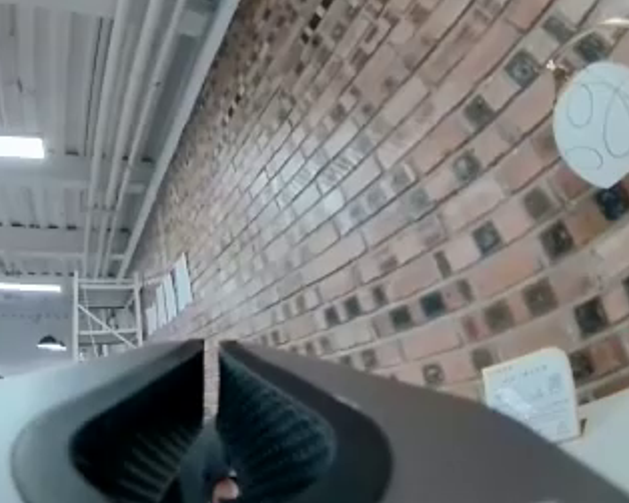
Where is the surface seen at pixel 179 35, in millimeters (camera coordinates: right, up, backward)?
(-804, 1401, -1490)

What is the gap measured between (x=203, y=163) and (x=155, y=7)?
0.833 metres

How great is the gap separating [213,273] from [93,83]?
169.1 cm

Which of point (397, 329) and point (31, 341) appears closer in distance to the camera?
point (397, 329)

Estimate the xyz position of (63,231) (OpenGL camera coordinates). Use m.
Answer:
(-3.110, 0.117, -2.946)

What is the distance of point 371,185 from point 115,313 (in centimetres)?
332.2

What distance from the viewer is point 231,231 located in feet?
3.880

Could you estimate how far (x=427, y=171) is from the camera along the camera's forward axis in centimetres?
58.5

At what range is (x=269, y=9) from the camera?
2.926ft

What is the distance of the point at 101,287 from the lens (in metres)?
2.411

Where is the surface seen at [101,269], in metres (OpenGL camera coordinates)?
(-2.864, -0.374, -3.505)

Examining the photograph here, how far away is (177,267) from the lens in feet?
5.620

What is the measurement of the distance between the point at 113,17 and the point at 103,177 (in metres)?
1.361

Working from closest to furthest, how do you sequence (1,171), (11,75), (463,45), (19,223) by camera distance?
(463,45) → (11,75) → (1,171) → (19,223)

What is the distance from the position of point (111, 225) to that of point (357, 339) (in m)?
2.906

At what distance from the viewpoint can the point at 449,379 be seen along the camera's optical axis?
1.877 ft

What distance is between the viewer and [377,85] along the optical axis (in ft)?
2.080

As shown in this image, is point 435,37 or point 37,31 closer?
point 435,37

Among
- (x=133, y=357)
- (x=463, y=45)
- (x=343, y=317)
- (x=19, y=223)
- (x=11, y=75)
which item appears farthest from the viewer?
(x=19, y=223)

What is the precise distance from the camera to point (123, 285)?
8.241ft

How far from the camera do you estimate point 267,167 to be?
3.194ft

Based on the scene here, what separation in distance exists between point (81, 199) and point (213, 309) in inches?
99.80

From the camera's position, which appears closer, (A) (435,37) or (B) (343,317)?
(A) (435,37)
